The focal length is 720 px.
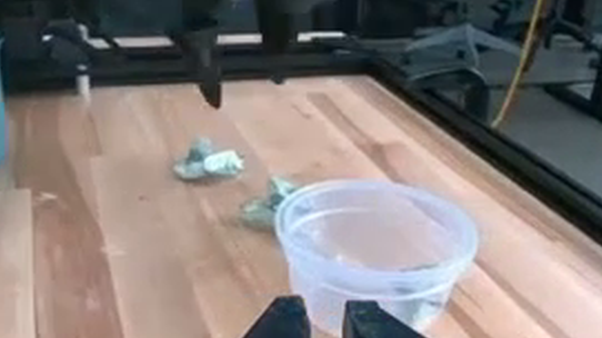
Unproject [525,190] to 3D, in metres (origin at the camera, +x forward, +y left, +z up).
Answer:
(0.562, -0.172, -0.017)

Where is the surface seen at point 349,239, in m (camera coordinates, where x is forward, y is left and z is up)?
(0.416, -0.028, -0.041)

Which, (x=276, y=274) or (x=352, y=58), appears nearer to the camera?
(x=276, y=274)

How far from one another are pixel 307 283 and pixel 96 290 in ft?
0.41

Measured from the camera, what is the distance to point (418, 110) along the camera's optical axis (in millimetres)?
718

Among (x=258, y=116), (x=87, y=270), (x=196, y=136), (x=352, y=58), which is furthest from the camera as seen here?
(x=352, y=58)

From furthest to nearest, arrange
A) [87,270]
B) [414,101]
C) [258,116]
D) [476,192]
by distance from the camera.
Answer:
[414,101] > [258,116] > [476,192] > [87,270]

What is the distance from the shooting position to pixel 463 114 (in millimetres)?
673

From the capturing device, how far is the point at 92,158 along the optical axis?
55.9cm

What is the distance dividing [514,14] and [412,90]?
124.92 inches

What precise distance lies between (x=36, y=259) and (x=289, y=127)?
0.29 meters

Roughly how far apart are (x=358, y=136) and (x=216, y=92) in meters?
0.19

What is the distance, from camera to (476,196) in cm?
54.7

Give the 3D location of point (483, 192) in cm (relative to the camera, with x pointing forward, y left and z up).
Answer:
(55.6, -13.9, -1.8)

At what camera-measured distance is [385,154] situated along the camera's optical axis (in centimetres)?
60.5

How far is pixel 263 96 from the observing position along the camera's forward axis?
2.362ft

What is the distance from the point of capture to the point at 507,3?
3.67 m

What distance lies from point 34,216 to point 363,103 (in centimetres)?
35.9

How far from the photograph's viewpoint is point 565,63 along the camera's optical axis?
3771mm

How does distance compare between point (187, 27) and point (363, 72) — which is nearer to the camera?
point (187, 27)

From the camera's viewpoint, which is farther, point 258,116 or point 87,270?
point 258,116

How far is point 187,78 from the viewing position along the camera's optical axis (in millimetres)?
743

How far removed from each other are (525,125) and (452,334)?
2.88 metres
